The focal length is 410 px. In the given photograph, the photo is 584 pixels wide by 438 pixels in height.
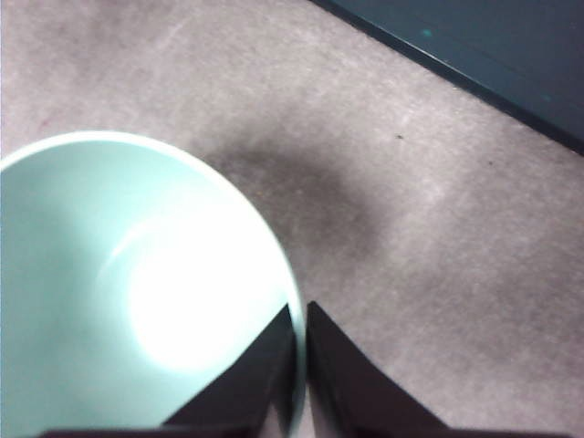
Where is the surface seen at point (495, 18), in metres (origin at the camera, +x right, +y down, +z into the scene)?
(0.073, -0.074, 0.154)

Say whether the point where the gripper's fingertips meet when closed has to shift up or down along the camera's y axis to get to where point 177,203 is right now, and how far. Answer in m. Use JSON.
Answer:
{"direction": "up", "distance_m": 0.035}

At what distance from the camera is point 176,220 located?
16.0 cm

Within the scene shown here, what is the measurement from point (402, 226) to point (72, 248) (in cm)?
12.5

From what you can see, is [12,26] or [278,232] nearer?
[278,232]

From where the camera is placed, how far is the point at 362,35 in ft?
0.547

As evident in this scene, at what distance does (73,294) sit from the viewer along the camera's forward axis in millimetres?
159

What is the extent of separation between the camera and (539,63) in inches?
5.88

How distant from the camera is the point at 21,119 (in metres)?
0.196

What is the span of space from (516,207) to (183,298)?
0.131 metres

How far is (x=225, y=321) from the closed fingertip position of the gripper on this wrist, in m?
0.048

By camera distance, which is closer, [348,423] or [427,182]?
[348,423]

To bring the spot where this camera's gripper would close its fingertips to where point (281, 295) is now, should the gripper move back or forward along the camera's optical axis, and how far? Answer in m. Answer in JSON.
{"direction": "forward", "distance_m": 0.019}

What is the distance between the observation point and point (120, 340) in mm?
165

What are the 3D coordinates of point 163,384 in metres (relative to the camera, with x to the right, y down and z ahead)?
(-0.052, 0.064, 0.160)

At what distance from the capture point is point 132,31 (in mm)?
188

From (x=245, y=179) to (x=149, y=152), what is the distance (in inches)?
2.20

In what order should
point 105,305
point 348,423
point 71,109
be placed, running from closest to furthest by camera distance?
1. point 348,423
2. point 105,305
3. point 71,109

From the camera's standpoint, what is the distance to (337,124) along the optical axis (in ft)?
0.543

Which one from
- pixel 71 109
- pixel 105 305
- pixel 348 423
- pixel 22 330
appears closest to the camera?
pixel 348 423

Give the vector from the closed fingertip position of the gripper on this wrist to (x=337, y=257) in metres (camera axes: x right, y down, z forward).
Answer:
(0.014, -0.014, 0.038)

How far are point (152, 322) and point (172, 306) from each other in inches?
0.40

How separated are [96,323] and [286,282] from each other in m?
0.099

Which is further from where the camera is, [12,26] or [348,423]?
[12,26]

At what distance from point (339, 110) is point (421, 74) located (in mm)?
34

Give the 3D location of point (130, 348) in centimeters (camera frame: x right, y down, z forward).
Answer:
(-6.7, 5.2, 16.4)

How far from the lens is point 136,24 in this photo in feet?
0.618
